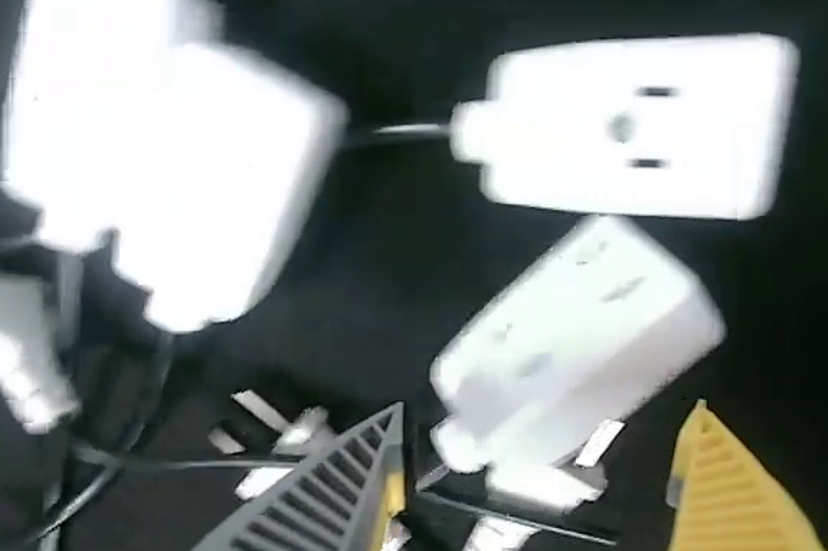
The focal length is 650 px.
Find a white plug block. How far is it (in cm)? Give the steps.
Pixel: (654, 125)
Opposite edges: (624, 41), (624, 213)
Size in pixels = 213 - 41 = 172 px
Actual size ≈ 2.9 cm
Distance from the camera = focal length × actual size / size in pixels = 650 × 2.9 / 172 = 11.0 cm
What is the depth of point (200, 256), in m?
0.129
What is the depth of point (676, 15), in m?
0.125
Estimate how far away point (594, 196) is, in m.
0.120
